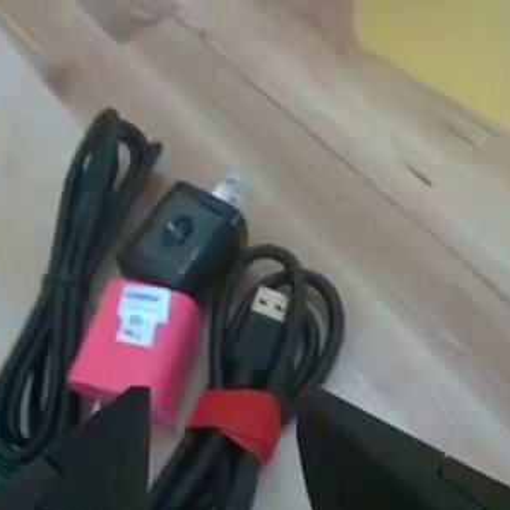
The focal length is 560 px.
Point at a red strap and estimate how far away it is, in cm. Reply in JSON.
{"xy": [243, 411], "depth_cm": 16.8}
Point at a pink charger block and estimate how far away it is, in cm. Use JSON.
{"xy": [134, 349], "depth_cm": 17.5}
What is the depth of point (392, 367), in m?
0.193
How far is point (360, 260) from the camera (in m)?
0.212
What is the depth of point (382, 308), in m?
0.203
